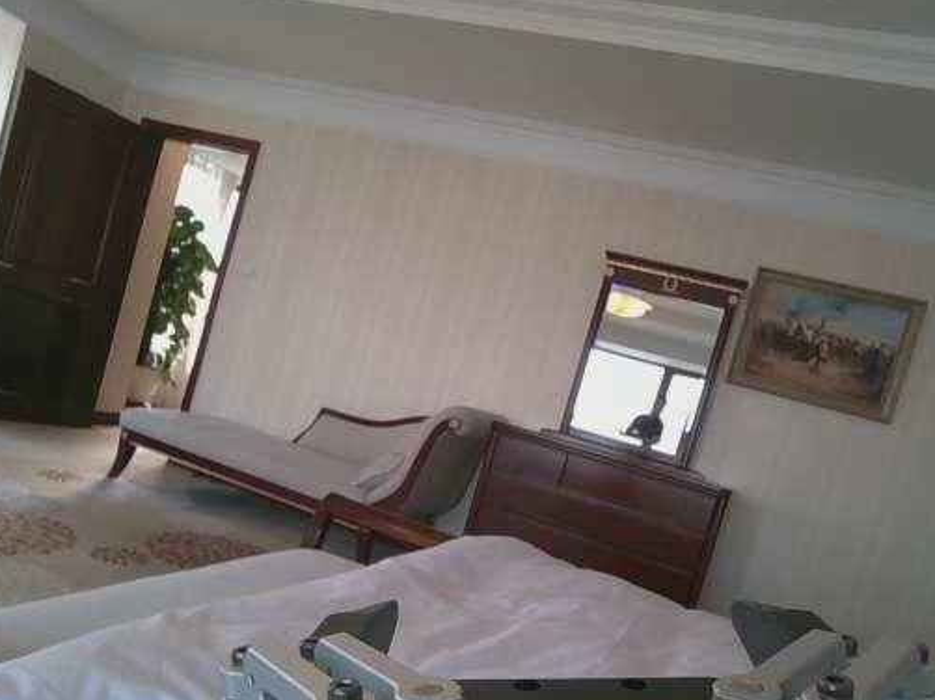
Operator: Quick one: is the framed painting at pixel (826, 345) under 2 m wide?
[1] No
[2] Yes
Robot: [2]
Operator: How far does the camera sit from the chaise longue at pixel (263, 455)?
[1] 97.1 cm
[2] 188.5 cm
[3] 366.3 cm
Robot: [3]
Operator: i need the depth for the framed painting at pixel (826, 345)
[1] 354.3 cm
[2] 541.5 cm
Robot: [1]
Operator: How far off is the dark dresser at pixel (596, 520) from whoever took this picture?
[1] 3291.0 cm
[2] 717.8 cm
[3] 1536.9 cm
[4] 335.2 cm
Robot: [4]
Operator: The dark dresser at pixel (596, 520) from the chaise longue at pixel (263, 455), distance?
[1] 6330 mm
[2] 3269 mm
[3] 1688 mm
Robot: [3]
